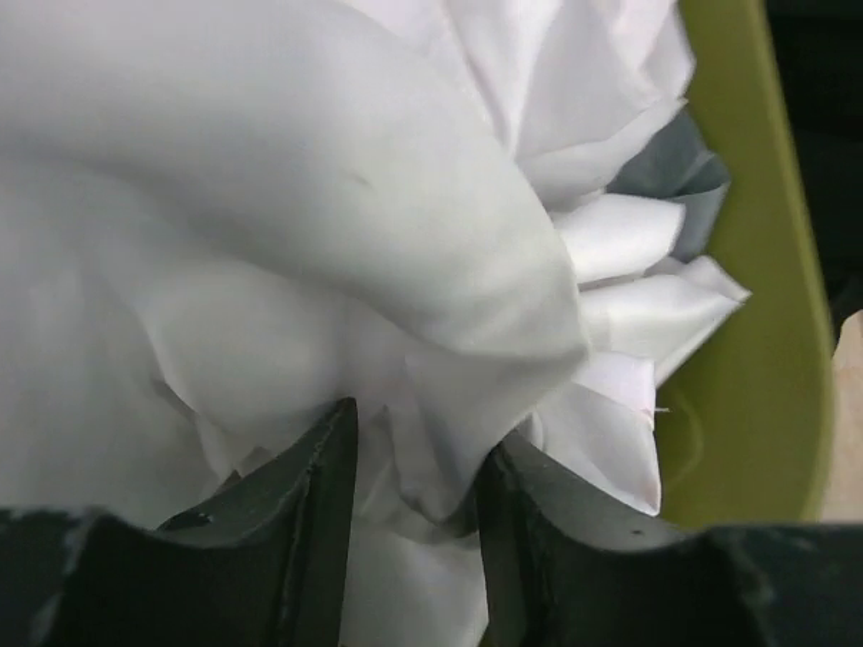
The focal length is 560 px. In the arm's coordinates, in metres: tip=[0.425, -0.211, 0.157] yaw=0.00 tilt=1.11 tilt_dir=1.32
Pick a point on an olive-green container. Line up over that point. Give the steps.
Olive-green container: at (743, 435)
Spot straight below the gripper: (415, 416)
Offset right in the image ≈ 0.127 m
Offset up in the image ≈ -0.004 m
Image right, in the arm's axes = (cos(yaw), sin(yaw)) = (cos(0.00), sin(0.00)) = (1.000, 0.000)
Image up, in the arm's axes = (-sin(yaw), cos(yaw)) = (0.000, 1.000)
Move = offset right * image right + offset up * image up = 0.127 * (1.000, 0.000) + (-0.004) * (0.000, 1.000) = (0.127, -0.004) m
New position = tip + move = (0.425, -0.211) + (0.127, -0.004) = (0.552, -0.215) m
Length of the move = sqrt(0.127^2 + (-0.004)^2) = 0.127 m
Lined up already (within 0.02 m)? 0.127 >= 0.02, so no
